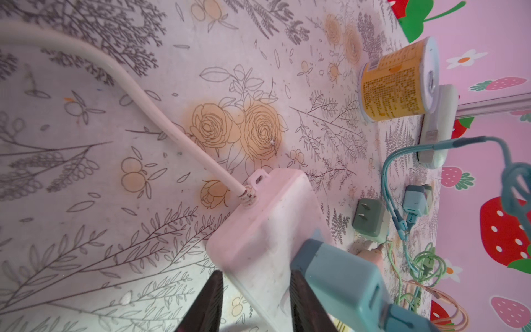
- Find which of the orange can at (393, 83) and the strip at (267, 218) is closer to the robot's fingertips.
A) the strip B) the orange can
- A) the strip
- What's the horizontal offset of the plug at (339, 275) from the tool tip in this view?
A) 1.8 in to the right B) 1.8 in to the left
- A) 1.8 in to the right
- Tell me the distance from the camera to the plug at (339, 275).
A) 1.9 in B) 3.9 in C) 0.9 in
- B) 3.9 in
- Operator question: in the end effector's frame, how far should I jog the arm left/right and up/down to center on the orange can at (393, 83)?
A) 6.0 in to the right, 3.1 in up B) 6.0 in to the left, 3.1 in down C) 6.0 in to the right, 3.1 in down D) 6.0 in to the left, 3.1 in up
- A) 6.0 in to the right, 3.1 in up
